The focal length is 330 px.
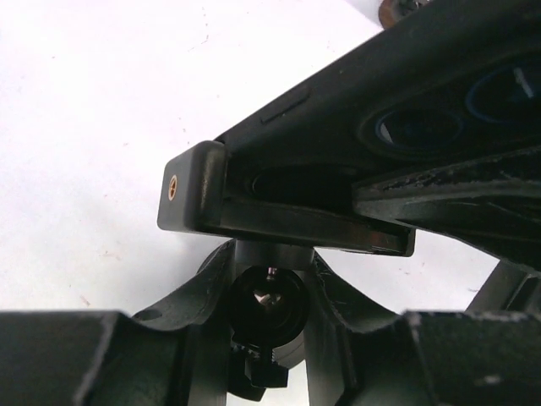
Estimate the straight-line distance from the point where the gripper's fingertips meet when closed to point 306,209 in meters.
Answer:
0.042

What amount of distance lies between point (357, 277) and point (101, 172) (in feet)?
0.846

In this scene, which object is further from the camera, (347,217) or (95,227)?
(95,227)

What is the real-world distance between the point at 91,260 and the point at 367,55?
28.3 cm

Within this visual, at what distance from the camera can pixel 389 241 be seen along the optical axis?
0.435 ft

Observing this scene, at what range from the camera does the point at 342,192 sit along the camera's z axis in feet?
0.350

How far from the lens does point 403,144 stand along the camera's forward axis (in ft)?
0.257

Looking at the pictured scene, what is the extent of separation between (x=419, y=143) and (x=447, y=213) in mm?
25

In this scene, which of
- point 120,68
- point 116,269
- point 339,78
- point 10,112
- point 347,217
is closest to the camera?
point 339,78

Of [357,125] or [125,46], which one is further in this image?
[125,46]

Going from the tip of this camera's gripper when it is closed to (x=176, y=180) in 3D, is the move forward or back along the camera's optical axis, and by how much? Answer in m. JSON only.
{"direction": "back", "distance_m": 0.038}

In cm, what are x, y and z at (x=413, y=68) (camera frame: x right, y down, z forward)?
(2.5, -2.5, 5.9)

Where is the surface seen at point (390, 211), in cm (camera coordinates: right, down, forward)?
(3.4, 0.2, 9.6)

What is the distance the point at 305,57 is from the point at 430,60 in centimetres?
37.4

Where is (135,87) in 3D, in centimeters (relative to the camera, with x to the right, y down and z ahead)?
(-14.5, -12.4, 34.6)

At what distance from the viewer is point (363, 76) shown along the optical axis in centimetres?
6.7

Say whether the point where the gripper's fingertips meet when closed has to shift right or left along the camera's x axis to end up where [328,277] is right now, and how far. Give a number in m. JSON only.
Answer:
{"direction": "right", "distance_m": 0.020}

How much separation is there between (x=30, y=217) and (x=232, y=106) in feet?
0.706

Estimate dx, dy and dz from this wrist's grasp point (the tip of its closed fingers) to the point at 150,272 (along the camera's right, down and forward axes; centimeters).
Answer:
(-10.3, 4.0, 13.2)

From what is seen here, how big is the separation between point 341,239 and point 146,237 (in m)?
0.221

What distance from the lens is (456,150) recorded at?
7.5 cm

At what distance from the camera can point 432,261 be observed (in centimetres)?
32.4

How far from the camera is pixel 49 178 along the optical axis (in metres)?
0.296

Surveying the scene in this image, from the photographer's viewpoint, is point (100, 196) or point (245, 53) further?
point (245, 53)

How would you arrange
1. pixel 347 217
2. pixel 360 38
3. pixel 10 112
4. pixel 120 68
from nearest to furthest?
pixel 347 217
pixel 10 112
pixel 120 68
pixel 360 38

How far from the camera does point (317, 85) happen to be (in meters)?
0.076

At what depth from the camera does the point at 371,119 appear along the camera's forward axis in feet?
0.239
